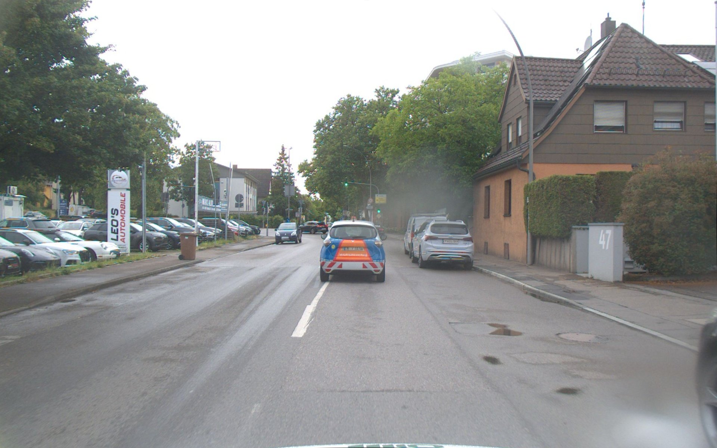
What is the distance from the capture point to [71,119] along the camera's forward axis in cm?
1196

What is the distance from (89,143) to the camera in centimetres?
1239

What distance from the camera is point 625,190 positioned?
16594mm

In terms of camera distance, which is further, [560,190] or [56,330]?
[560,190]

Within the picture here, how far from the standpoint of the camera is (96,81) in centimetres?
1257

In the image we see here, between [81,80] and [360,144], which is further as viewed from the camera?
[360,144]

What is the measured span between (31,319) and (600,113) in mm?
19988

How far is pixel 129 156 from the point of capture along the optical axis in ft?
43.0

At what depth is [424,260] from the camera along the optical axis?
21.5m

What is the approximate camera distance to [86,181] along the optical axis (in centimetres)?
1312

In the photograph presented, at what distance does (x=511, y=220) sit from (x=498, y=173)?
3.02m

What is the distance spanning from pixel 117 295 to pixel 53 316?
2.66 metres

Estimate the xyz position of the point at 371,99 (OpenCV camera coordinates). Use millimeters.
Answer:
(963, -15071, 78839)

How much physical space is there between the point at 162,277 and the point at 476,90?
2103cm

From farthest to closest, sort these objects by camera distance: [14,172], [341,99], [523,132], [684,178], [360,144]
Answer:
[341,99], [360,144], [523,132], [684,178], [14,172]

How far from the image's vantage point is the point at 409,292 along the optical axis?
13.4 meters

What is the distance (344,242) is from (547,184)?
25.9 feet

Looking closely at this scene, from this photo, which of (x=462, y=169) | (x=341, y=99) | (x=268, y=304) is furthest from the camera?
(x=341, y=99)

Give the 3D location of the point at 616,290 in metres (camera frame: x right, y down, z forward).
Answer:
(5.71, 1.52, 13.66)

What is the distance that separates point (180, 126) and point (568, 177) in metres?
61.2

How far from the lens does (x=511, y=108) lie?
27.9 meters

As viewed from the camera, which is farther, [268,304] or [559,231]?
[559,231]

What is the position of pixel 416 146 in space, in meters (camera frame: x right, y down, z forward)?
(3.03, -4.12, 35.36)
